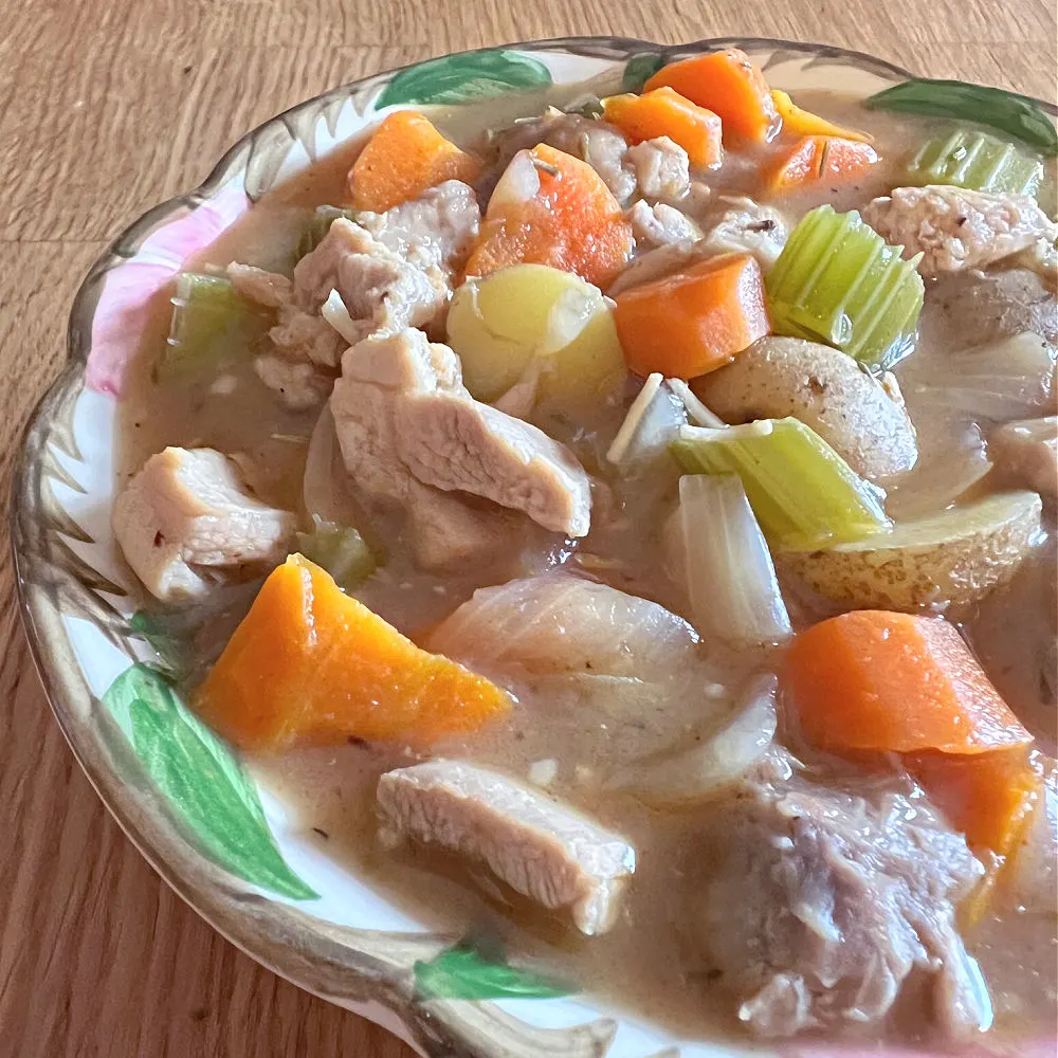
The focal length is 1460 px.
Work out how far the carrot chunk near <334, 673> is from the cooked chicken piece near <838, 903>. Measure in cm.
7.8 cm

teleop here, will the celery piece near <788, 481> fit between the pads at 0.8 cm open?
no

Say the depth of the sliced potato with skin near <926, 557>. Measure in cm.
22.5 cm

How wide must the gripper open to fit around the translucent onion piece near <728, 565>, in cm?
1.4 cm

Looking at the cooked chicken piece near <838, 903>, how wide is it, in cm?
3.9 cm

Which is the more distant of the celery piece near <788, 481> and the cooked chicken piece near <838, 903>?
the celery piece

